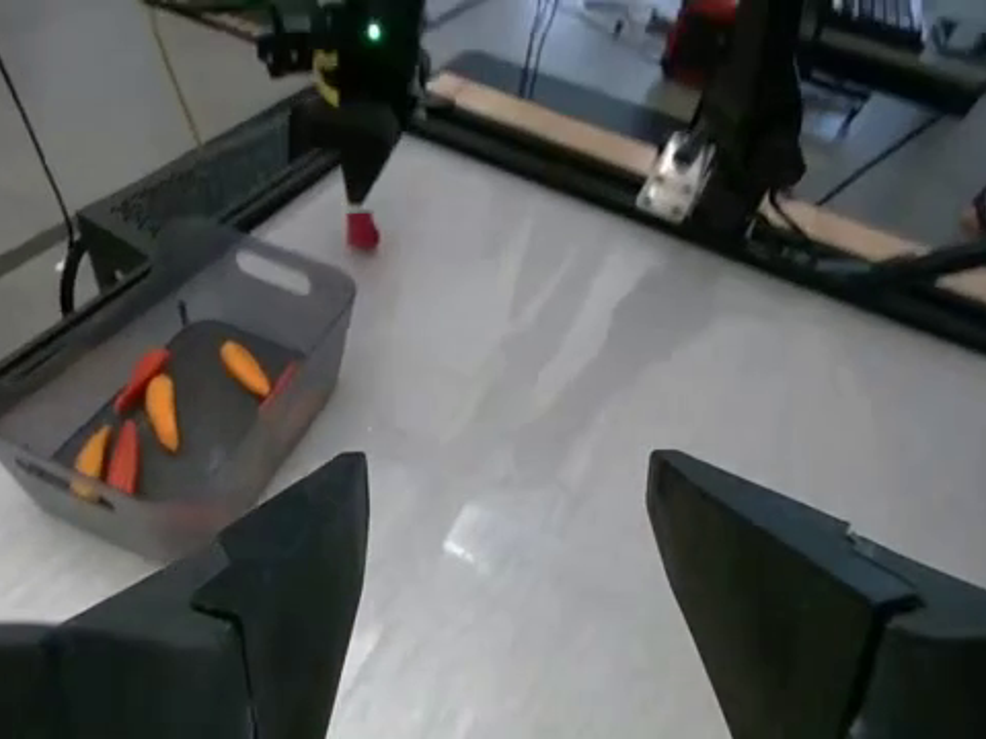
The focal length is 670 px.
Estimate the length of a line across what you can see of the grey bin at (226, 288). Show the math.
Physical size ≈ 21.4 cm
Edge pixels: (38, 502), (336, 270)
Size in the image = √((336 - 38)² + (502 - 270)²) = 378 px
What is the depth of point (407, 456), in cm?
43.5
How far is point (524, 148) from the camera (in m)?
0.73
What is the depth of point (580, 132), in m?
0.78
